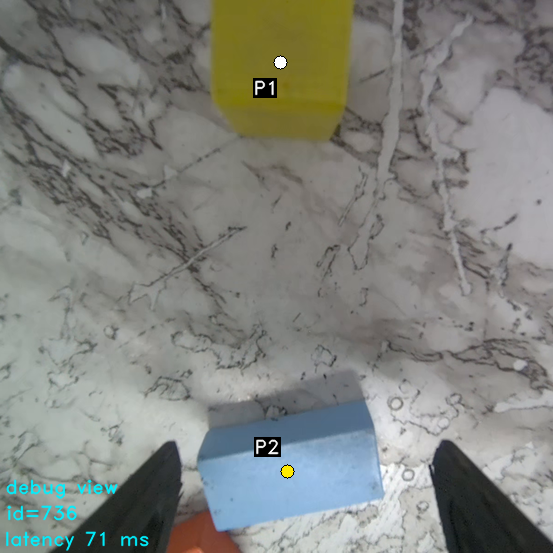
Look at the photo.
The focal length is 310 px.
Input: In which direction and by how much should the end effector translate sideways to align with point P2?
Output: left 0.5 centimeters
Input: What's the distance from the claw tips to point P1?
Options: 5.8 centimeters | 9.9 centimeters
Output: 9.9 centimeters
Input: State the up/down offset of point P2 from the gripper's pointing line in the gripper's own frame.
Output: down 1.3 centimeters
